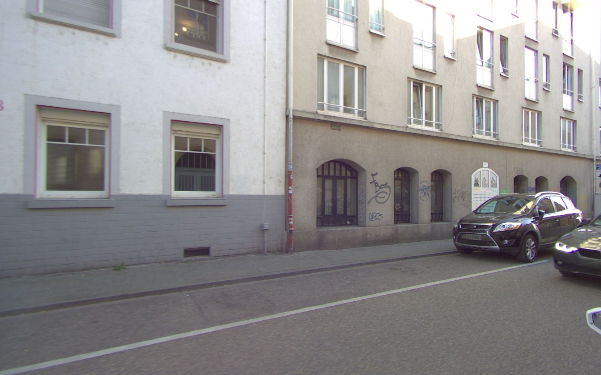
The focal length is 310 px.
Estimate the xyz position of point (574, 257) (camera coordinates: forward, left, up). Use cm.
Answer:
(582, -512, -123)

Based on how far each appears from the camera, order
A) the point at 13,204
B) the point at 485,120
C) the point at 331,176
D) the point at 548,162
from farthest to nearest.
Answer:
1. the point at 548,162
2. the point at 485,120
3. the point at 331,176
4. the point at 13,204

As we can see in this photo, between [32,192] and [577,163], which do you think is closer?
[32,192]

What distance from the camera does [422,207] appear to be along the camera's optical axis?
409 inches

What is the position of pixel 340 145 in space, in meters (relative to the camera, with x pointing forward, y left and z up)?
(8.74, -1.08, 1.21)

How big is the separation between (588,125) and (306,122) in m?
17.5

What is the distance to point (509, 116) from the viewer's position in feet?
42.5

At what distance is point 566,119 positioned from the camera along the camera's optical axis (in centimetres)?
1555

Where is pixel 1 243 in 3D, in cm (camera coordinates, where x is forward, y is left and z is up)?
(517, 505, -86)

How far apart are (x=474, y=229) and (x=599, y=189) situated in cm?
1616

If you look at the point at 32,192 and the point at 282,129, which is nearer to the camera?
the point at 32,192

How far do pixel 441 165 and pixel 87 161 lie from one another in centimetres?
1182

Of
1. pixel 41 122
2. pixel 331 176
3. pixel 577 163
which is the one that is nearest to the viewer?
pixel 41 122

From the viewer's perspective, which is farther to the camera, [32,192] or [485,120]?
[485,120]

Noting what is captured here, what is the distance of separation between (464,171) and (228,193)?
8916 mm

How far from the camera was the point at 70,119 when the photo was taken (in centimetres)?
583

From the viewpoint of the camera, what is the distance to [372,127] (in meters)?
9.31

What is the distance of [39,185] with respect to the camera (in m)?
5.64

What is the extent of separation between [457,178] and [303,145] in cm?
647

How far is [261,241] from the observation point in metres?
7.49

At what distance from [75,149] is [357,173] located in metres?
8.85

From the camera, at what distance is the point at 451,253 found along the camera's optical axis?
27.0ft

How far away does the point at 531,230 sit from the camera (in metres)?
7.75
